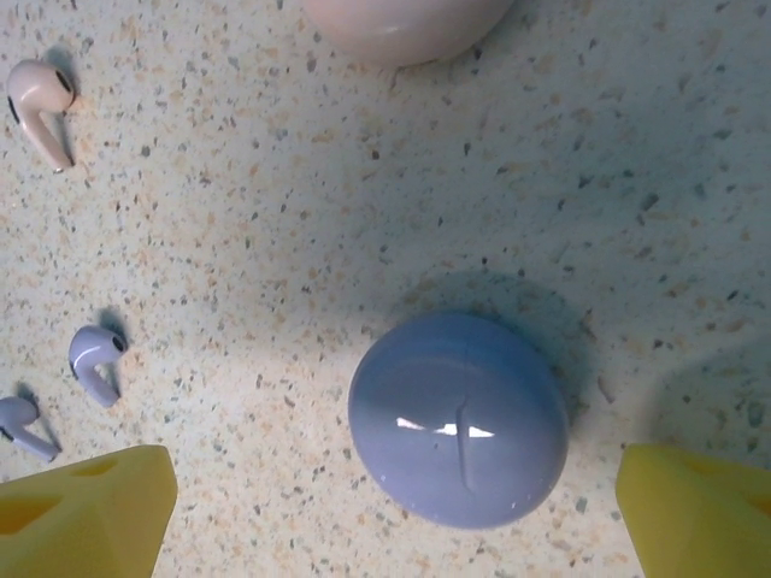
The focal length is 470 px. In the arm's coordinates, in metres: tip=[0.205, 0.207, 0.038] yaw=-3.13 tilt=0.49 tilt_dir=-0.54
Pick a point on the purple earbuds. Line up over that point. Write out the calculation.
Purple earbuds: pixel (94, 359)
Going straight down, the gripper lands at: (414, 442)
Error right in the image ≈ -0.120 m
Error up in the image ≈ 0.000 m
Image right, in the arm's axes = (cos(yaw), sin(yaw)) = (cos(-3.13), sin(-3.13)) = (-1.000, -0.012)
Image up, in the arm's axes = (-sin(yaw), cos(yaw)) = (0.012, -1.000)
Move = error right · image right + error up · image up = -0.120 · (-1.000, -0.012) + 0.000 · (0.012, -1.000) = (0.120, 0.001) m
Goal = tip + move = (0.205, 0.207) + (0.120, 0.001) = (0.325, 0.208) m
Length of the move = √(0.120² + 0.001²) = 0.120 m
Lined up already (within 0.02 m)? 0.120 ≥ 0.02, so no
